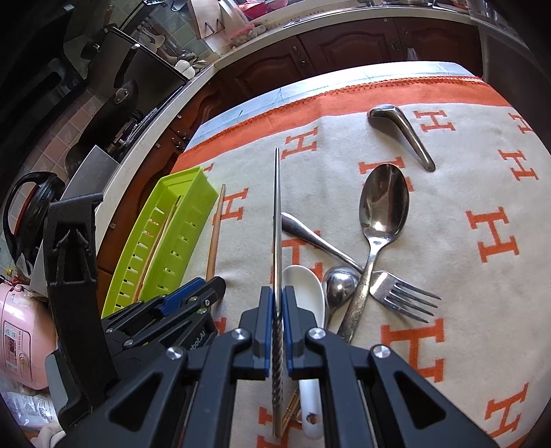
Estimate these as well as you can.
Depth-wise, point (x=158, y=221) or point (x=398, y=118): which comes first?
point (x=398, y=118)
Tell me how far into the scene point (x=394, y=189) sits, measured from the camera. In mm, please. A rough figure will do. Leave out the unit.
134
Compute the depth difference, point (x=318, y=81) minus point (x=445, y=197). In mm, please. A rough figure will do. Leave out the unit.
192
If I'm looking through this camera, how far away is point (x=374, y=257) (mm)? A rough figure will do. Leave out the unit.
140
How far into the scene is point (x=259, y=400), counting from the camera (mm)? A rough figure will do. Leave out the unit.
127
